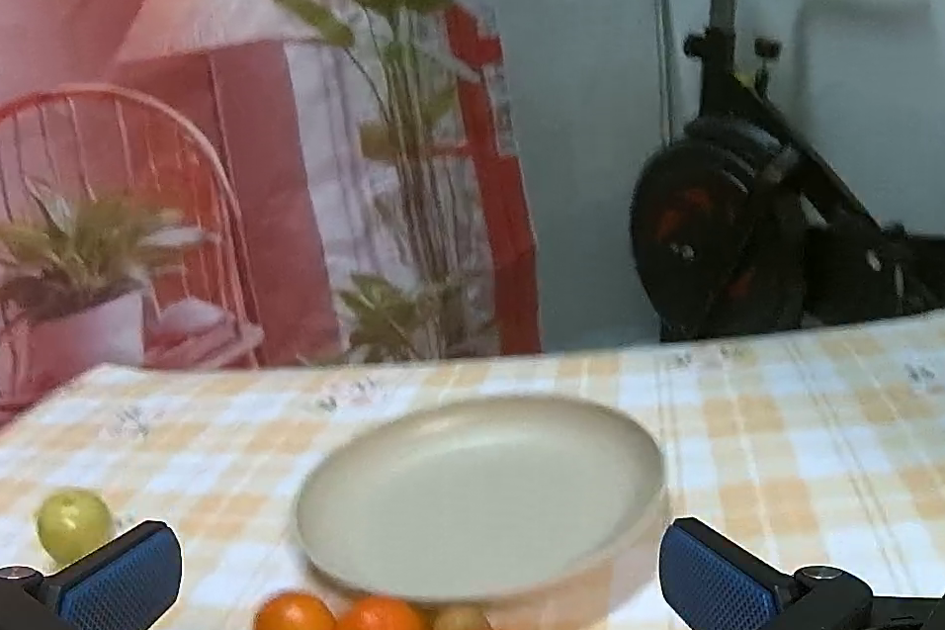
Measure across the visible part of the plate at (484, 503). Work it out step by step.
True size ≈ 19.4 cm
Edges: (292, 523), (666, 480)
Apparent size = √((666 − 292)² + (523 − 480)²) = 376 px
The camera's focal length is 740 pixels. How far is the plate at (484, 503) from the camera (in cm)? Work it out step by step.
Depth = focal length × true size ÷ apparent size = 740 × 19.4 ÷ 376 = 38.2 cm
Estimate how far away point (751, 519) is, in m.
0.34
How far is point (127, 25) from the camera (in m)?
0.74
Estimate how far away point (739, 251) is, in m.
1.33
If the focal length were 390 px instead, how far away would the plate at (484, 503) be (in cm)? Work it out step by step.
Depth = focal length × true size ÷ apparent size = 390 × 19.4 ÷ 376 = 20.1 cm
